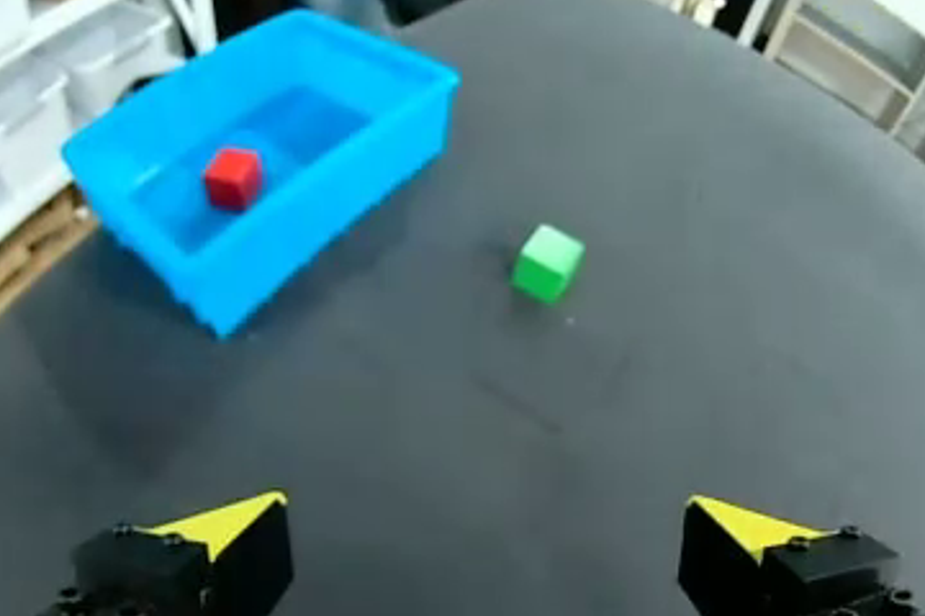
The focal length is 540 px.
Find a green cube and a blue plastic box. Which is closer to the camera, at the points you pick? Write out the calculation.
Green cube: at (546, 268), depth ≈ 31.7 cm
Blue plastic box: at (345, 111), depth ≈ 41.2 cm
Compare the depths: 31.7 < 41.2
Closer: green cube
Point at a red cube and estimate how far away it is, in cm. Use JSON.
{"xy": [232, 175], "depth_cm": 31.6}
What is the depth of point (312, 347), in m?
0.291
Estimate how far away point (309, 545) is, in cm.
22.9
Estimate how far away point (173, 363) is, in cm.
27.0
